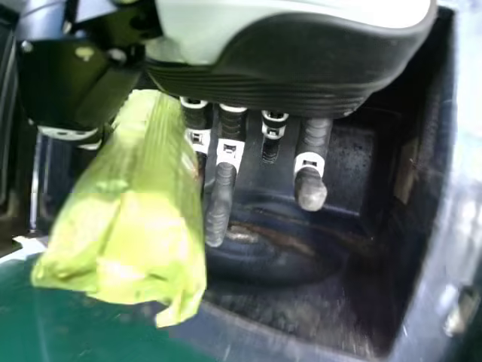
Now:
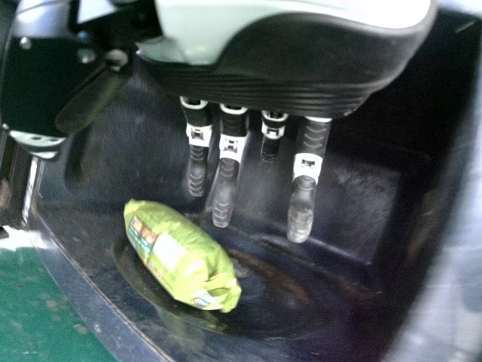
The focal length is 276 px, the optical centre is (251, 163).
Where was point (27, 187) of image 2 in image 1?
[32, 193]
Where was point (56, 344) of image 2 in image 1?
[108, 337]
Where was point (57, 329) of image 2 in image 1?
[102, 323]
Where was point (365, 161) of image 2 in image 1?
[342, 123]
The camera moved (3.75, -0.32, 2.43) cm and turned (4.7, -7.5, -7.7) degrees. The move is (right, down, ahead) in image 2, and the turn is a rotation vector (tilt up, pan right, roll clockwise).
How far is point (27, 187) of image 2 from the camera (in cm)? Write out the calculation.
Match in image 1: (32, 193)
Lens distortion: too large to triangulate
Depth by eye ≈ 22.6 cm
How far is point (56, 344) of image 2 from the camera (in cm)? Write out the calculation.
Match in image 1: (108, 337)
Lens distortion: too large to triangulate
Depth by eye ≈ 13.3 cm
